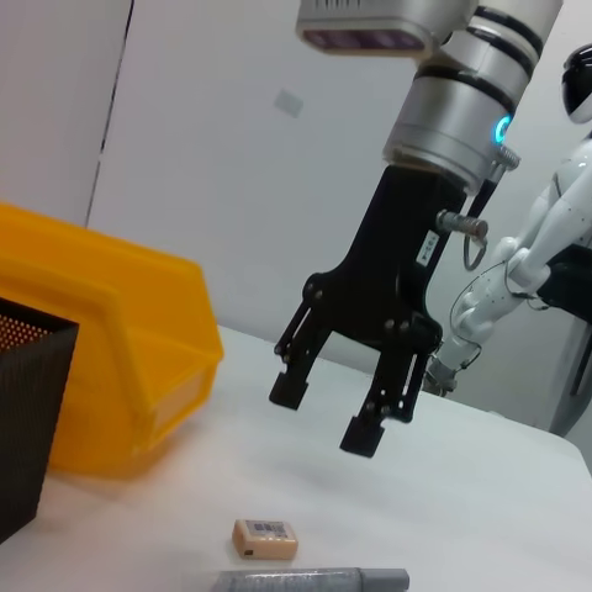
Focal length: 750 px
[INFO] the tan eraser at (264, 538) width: 2.1 centimeters
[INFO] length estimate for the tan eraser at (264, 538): 3.7 centimeters
